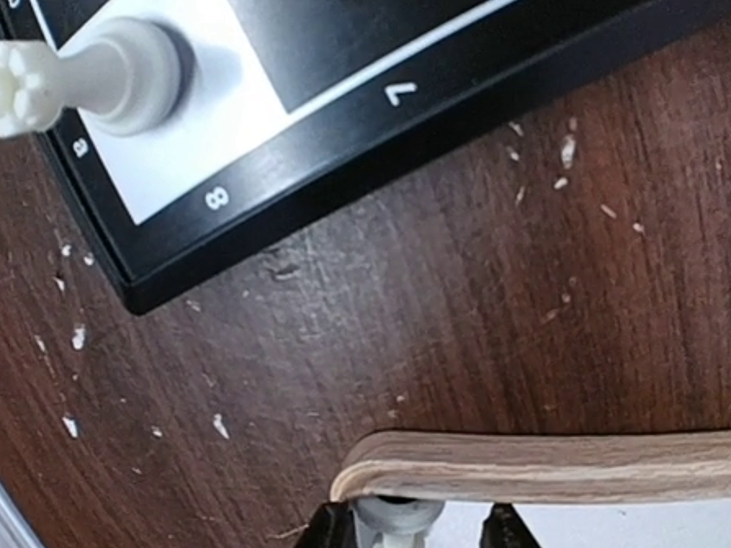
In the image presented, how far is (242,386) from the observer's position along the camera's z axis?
0.370 ft

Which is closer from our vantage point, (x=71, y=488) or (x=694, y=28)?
(x=694, y=28)

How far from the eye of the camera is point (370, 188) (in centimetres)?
7.5

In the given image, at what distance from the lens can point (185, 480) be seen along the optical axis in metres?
0.130

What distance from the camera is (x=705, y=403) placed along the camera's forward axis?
3.47 inches

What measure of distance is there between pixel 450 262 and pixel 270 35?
0.151ft

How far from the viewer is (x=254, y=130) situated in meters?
0.074

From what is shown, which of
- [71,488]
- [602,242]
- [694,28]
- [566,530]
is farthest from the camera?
[71,488]

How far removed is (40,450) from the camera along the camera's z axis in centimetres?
14.7

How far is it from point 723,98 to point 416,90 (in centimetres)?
4.9

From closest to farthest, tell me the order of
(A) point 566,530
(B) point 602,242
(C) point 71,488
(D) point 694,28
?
(D) point 694,28 < (B) point 602,242 < (A) point 566,530 < (C) point 71,488

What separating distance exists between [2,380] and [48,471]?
0.109 ft

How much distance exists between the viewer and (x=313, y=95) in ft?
0.232

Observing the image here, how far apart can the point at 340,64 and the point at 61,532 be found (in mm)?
187

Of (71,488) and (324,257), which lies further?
(71,488)

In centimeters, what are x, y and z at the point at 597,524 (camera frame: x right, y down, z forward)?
(4.8, 5.4, 10.3)

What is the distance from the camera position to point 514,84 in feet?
0.210

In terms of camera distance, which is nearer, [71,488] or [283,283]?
[283,283]

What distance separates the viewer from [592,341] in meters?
0.090

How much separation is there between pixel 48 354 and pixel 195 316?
0.176 feet

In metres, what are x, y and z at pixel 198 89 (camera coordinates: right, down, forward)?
(-0.024, -0.026, 0.074)

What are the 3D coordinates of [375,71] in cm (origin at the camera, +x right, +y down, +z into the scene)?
(0.1, -2.6, 6.7)
